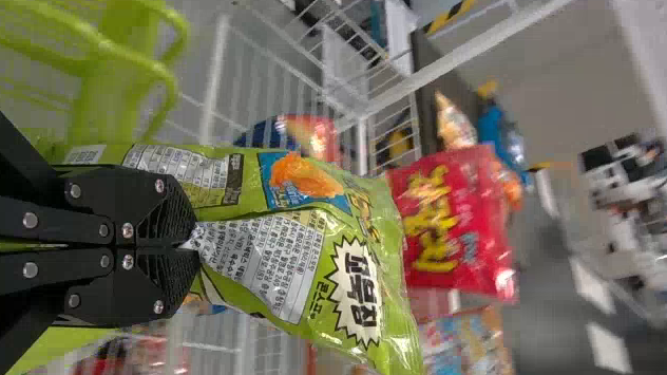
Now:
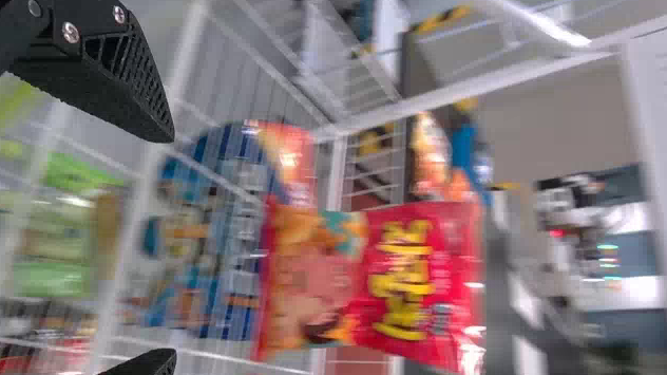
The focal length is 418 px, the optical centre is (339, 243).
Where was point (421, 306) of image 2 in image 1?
[450, 239]
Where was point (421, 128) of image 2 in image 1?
[445, 116]
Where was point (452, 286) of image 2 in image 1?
[475, 217]
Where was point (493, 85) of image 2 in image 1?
[490, 41]
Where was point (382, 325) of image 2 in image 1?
[420, 263]
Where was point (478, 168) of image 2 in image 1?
[511, 148]
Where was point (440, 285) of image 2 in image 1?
[464, 218]
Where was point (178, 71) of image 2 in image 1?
[213, 74]
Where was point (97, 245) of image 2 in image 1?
hidden
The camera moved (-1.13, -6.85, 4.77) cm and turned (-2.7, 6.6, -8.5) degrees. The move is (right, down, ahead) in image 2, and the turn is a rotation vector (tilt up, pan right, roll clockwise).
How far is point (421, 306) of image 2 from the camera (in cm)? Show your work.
In image 1: (450, 239)
Lens distortion: small
Corrected for the turn = (450, 239) rotated by (2.7, -6.6, 8.5) degrees = (401, 232)
Disparity in y = 232 - 306 = -74 px
Pixels from centre = 232 - 243 = -11 px
Depth = (focal length * move down - pixels from centre * move ahead) / disparity = (418 * (-6.85) - (-11) * 4.77) / (-74) = (-2863.3 - (-52.47)) / (-74) = -2810.83 / (-74) = 38.0 cm
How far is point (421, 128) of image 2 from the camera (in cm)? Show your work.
In image 1: (445, 116)
Lens distortion: small
Corrected for the turn = (445, 116) rotated by (2.7, -6.6, 8.5) degrees = (415, 111)
Disparity in y = 111 - 128 = -17 px
Pixels from centre = 111 - 243 = -132 px
Depth = (focal length * move down - pixels from centre * move ahead) / disparity = (418 * (-6.85) - (-132) * 4.77) / (-17) = (-2863.3 - (-629.64)) / (-17) = -2233.66 / (-17) = 131.4 cm
